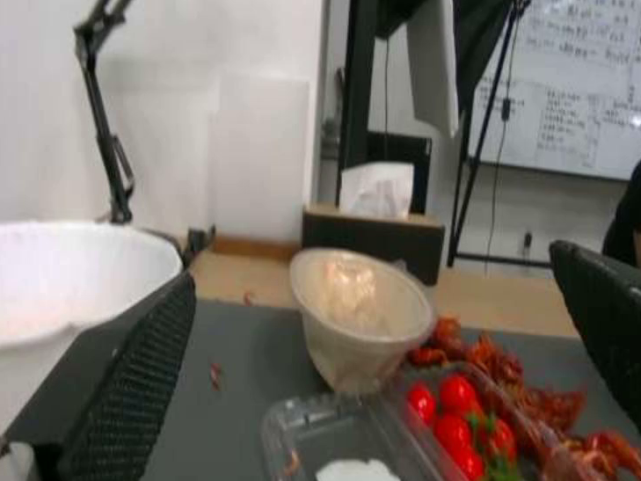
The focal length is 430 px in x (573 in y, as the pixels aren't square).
Comparing how far the whiteboard at <608, 71> and the surface at <509, 231> are from the camera, the nearer is the whiteboard at <608, 71>.
The direct distance between the whiteboard at <608, 71> and the surface at <321, 346> works out to 2672 mm.
The surface at <586, 125> is more remote from the camera than the surface at <82, 151> by 1635 mm.
From the lens, the surface at <207, 351> is about 448 mm away.
The distance from the camera to the surface at <251, 443> is 340 mm.
